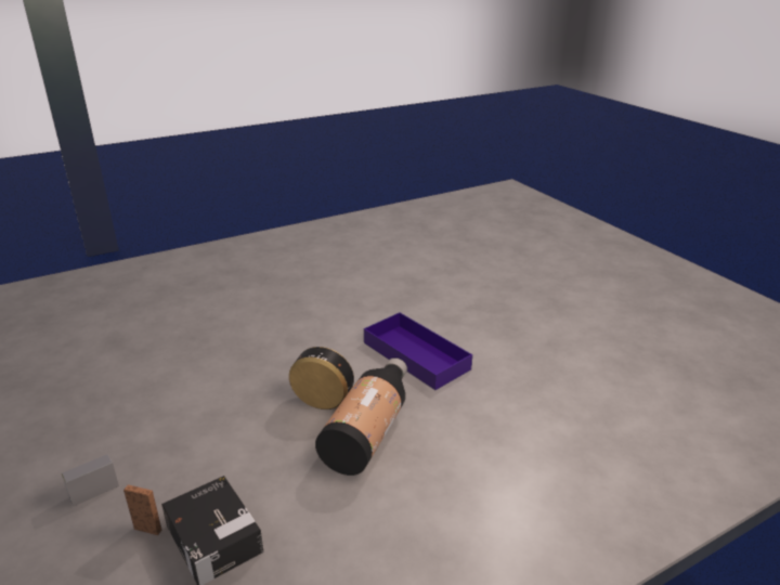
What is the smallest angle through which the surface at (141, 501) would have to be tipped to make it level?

90°

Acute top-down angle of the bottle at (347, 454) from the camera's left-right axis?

68°

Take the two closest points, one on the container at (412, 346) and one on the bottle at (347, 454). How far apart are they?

29 millimeters

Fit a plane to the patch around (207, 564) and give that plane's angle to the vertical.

0°

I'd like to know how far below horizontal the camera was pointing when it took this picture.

29°

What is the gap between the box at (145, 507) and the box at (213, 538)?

6 millimeters

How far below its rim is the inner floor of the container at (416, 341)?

26 millimeters

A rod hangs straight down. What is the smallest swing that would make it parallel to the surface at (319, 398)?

0°

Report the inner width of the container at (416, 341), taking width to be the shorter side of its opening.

73 millimeters

